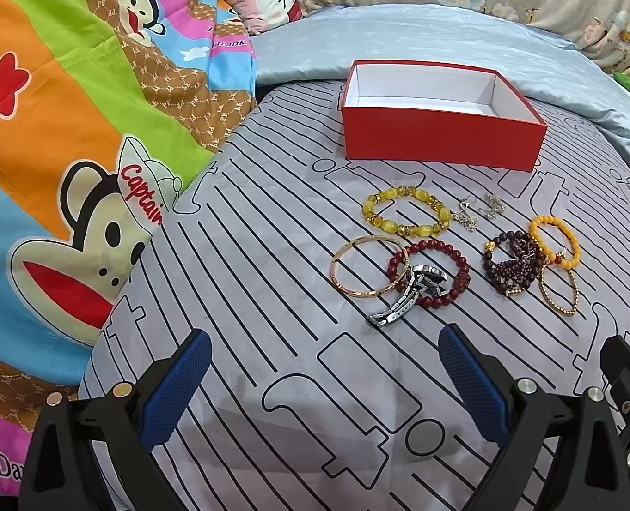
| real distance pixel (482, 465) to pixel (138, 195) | 39.0 centimetres |
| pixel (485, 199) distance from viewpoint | 24.4 centimetres |
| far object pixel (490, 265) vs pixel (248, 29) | pixel (248, 29) |
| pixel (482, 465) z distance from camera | 12.1 centimetres |
